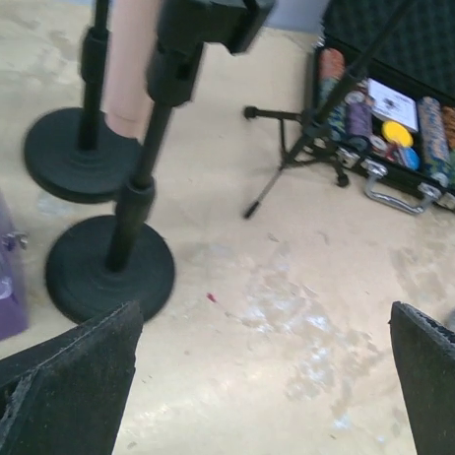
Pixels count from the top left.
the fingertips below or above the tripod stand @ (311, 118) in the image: below
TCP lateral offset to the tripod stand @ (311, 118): right 3.4 centimetres
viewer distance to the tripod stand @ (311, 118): 45.8 centimetres
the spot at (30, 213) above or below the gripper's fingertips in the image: above
